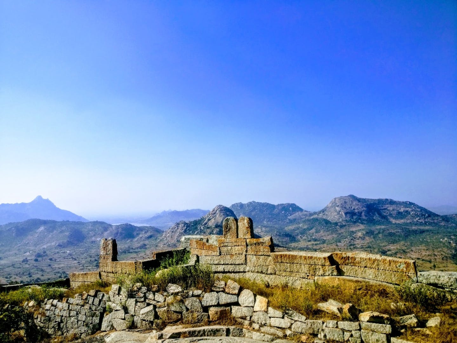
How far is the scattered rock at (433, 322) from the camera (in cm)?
527.1
